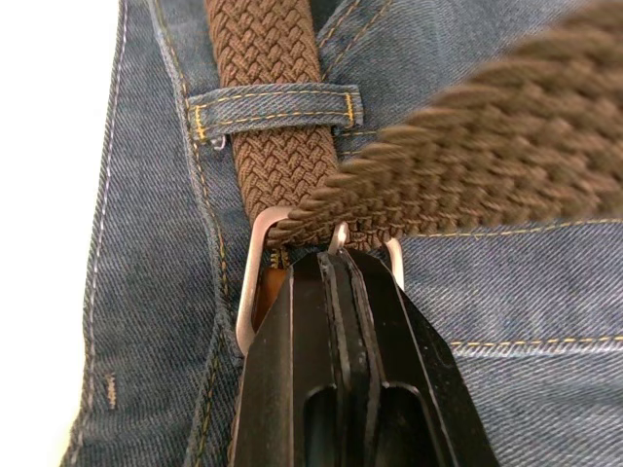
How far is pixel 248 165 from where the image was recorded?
106mm

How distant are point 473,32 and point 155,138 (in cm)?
11.0

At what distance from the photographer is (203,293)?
0.330ft

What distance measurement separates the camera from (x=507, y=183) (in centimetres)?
6.6

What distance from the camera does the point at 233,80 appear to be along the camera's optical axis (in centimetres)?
11.0

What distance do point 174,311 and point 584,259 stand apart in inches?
4.44

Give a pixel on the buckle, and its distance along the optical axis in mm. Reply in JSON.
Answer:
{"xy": [254, 272], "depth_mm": 90}

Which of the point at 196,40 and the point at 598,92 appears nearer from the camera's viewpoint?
the point at 598,92

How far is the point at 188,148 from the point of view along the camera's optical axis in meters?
0.115

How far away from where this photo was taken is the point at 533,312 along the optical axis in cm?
10.0

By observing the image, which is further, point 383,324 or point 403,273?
point 403,273

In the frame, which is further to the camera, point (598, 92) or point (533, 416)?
point (533, 416)

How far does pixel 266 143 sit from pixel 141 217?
0.140 feet

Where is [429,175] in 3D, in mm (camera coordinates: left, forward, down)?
(-21, 67, -10)

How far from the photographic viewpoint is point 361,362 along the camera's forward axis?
0.058m

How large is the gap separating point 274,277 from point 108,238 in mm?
53

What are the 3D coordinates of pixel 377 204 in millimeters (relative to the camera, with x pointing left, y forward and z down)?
(-14, 80, -5)

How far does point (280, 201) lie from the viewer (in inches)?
3.97
